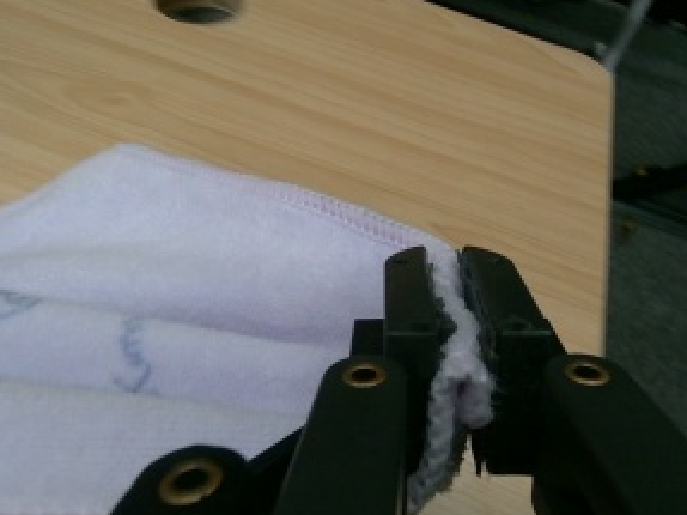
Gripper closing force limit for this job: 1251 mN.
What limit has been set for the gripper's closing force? The gripper's closing force limit is set to 1251 mN.
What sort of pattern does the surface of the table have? The tabletop has a light brown wood-grain pattern.
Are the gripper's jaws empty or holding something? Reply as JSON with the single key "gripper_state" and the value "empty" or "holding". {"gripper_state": "holding"}
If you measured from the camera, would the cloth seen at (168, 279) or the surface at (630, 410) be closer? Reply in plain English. Measured from the camera, the closer of the cloth seen at (168, 279) and the surface at (630, 410) is the surface at (630, 410).
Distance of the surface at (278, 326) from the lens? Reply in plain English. The distance from the camera to the surface at (278, 326) is 0.168 m.
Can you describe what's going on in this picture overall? A black gripper is pinching the edge of a pale, whitish-lavender cloth with some faint blue-grey markings on it. The cloth lies on a light wood-grain table that has a round hole near its far side. Beyond the table's edge there is a dark floor area.
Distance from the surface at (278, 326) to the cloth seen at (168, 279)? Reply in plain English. The vector from the cloth seen at (168, 279) to the surface at (278, 326) has a length of 0.039 m.
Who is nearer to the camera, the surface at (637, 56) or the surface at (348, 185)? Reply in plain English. For the surface at (637, 56) versus the surface at (348, 185), closer to the camera is the surface at (348, 185).
